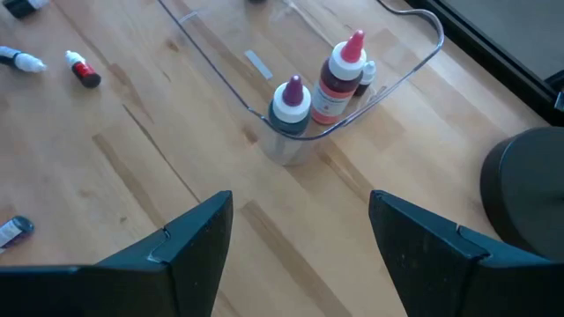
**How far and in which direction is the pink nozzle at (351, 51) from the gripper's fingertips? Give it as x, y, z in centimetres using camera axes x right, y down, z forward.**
3.3, -8.4, 6.7

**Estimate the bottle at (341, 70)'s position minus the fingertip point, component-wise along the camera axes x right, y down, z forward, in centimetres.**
2.8, -7.4, 7.4

